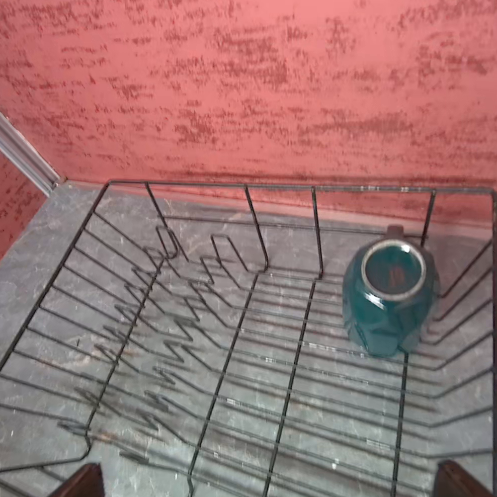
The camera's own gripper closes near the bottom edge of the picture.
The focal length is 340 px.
To grasp the teal mug at <390, 298>, the jaws have to slide right.
Along the tool axis, the teal mug at <390, 298> sits beyond the tool tip by 16.3 cm.
